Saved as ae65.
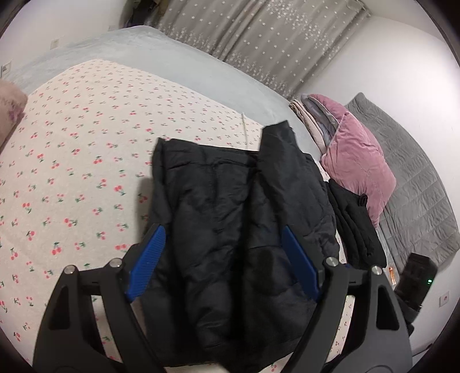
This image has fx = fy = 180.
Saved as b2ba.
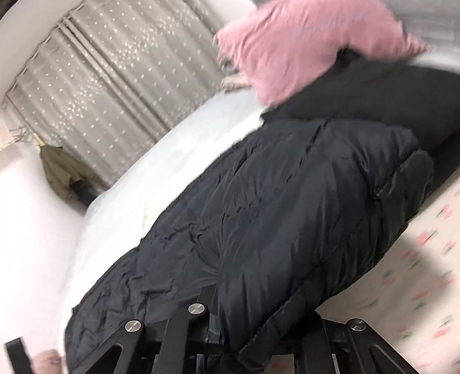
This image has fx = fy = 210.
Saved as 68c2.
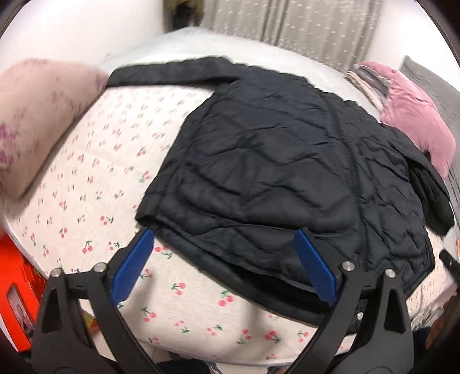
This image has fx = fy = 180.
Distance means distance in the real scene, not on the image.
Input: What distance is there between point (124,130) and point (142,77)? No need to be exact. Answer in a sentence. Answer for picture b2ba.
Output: It comes to 72 centimetres.
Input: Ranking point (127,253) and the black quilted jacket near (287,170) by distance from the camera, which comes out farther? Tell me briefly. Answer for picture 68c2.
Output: The black quilted jacket near (287,170).
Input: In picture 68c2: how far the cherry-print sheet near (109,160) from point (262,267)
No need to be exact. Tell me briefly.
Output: 27 centimetres or so.
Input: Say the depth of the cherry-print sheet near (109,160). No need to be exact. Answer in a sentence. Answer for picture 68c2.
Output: Its depth is about 25 centimetres.
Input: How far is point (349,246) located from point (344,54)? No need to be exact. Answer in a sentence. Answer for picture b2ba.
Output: They're about 65 centimetres apart.
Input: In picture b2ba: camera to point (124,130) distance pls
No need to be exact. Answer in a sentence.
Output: The depth is 240 centimetres.
